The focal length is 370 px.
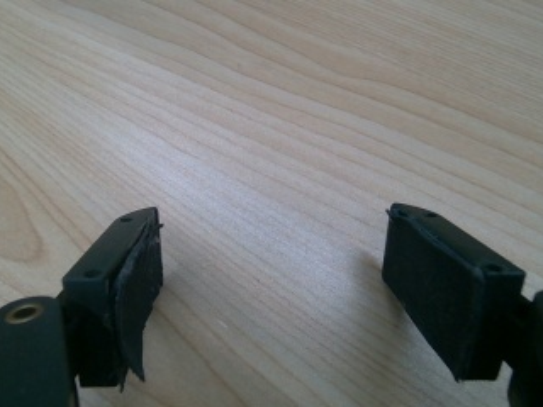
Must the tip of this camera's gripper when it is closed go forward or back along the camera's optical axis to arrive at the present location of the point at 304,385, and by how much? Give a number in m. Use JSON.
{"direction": "back", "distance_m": 0.019}

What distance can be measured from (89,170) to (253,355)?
82 millimetres

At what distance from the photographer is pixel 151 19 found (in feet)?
0.545

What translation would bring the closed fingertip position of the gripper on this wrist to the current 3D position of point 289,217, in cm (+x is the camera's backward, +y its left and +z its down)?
(-0.5, -0.5, -0.2)

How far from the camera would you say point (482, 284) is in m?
0.064

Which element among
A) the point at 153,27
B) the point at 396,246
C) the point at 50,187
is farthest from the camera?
the point at 153,27

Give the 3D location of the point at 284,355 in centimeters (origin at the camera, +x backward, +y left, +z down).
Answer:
(-9.7, -0.3, 4.0)

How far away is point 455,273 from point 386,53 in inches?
4.75

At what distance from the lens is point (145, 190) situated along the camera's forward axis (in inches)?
4.72

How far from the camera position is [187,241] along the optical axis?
11.2 centimetres

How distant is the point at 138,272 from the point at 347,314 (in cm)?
6.0

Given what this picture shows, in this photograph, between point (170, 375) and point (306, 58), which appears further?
point (306, 58)

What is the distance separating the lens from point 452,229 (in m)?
0.078

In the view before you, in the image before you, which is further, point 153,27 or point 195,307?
point 153,27

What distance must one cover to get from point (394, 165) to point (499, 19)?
105 mm

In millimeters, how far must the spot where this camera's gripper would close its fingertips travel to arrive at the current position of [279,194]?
14

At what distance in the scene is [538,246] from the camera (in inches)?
4.66

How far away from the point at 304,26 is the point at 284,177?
83 mm

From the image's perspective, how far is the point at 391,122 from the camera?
141 mm

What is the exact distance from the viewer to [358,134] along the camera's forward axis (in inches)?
5.40

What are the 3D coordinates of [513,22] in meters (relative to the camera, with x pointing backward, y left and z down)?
(-0.175, -0.110, -0.082)

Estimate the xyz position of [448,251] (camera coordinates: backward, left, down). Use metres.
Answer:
(-0.071, -0.033, 0.009)

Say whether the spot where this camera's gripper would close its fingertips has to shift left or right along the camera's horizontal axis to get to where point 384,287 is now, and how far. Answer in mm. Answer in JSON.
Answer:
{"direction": "right", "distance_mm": 32}

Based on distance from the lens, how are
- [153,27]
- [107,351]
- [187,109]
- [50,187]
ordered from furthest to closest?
[153,27]
[187,109]
[50,187]
[107,351]

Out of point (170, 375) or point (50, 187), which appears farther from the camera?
point (50, 187)

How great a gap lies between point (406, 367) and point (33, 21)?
20.4 centimetres

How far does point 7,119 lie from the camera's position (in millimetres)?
132
